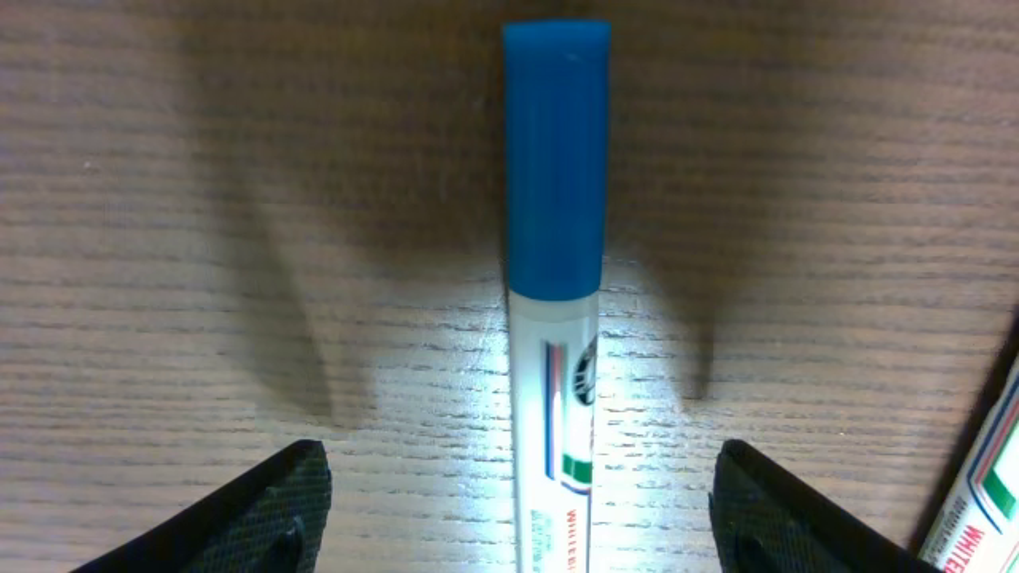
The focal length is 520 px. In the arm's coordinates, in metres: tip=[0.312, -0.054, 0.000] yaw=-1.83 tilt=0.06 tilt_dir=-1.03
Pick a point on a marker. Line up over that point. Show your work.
Marker: at (558, 50)
Spot straight below the gripper: (507, 450)
Error right in the image ≈ 0.006 m
Error up in the image ≈ 0.071 m
Image right, in the arm's axes = (cos(yaw), sin(yaw)) = (cos(-1.83), sin(-1.83)) = (-0.256, -0.967)
Image up, in the arm's axes = (-sin(yaw), cos(yaw)) = (0.967, -0.256)
Move = error right * image right + error up * image up = 0.006 * (-0.256, -0.967) + 0.071 * (0.967, -0.256) = (0.067, -0.024) m
Goal = tip + move = (0.312, -0.054) + (0.067, -0.024) = (0.379, -0.078) m
Distance to move = sqrt(0.067^2 + (-0.024)^2) = 0.071 m
Lined up to begin with (within 0.02 m)? 0.071 >= 0.02, so no
